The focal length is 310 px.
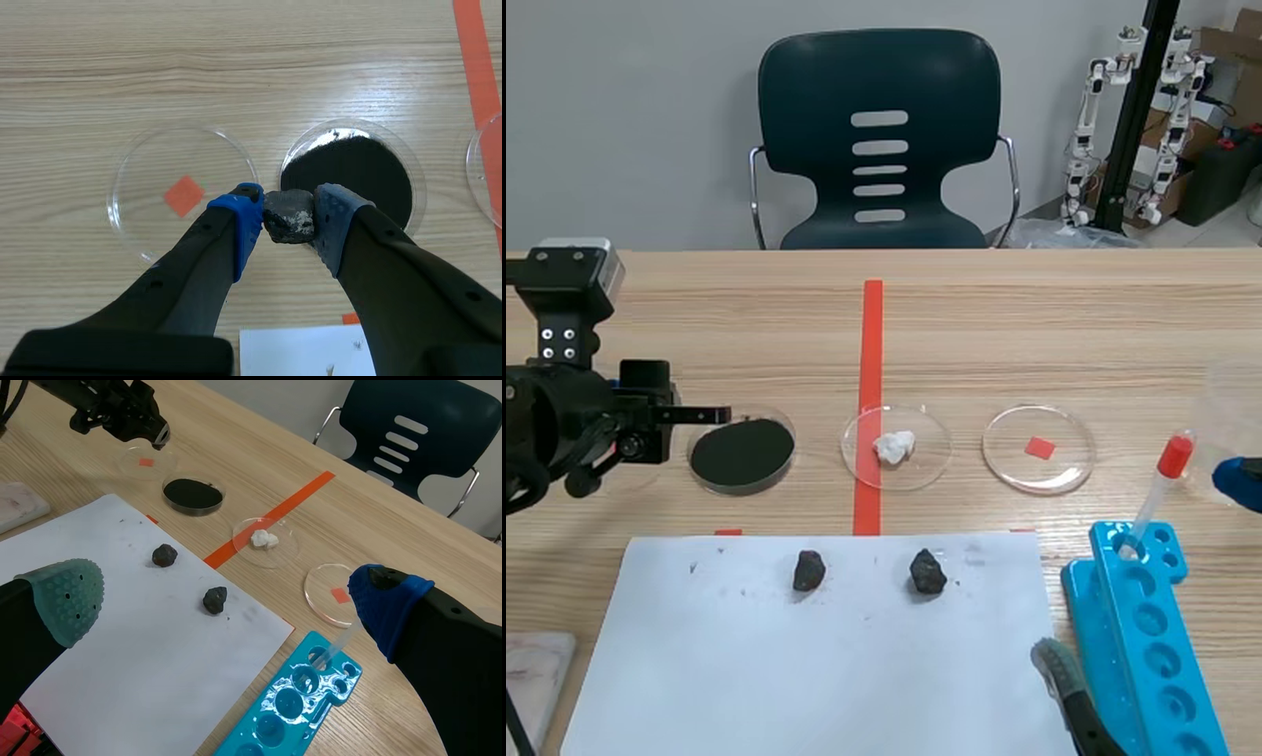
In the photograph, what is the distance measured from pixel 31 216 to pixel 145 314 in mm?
162

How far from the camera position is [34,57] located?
8.13 inches

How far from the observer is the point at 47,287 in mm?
179

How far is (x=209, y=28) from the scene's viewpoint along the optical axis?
8.43 inches

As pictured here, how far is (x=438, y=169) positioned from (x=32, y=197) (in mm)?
258

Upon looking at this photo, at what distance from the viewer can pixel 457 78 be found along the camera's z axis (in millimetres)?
213

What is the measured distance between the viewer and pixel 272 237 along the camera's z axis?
0.506 feet

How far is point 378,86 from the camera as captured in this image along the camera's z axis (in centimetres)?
21.0

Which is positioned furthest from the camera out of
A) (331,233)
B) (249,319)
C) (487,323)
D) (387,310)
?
(249,319)

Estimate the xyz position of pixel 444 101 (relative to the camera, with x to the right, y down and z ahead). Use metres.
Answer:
(0.131, -0.063, 0.209)

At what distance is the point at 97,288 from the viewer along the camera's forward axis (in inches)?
7.08

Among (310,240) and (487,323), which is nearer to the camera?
(487,323)

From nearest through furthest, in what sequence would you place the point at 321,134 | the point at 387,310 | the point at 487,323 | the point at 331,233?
the point at 487,323 < the point at 387,310 < the point at 331,233 < the point at 321,134

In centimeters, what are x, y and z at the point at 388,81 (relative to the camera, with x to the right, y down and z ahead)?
(9.2, -7.7, 21.1)

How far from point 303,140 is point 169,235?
103 mm

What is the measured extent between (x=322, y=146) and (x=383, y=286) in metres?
0.116

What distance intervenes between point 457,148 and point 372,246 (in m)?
0.146

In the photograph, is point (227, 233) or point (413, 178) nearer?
point (227, 233)

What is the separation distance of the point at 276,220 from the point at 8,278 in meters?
0.162

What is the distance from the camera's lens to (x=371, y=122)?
8.05 inches

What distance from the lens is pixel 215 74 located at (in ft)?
0.681

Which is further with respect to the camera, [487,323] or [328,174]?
[328,174]

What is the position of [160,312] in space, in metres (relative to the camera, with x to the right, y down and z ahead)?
(-0.021, 0.027, 0.070)
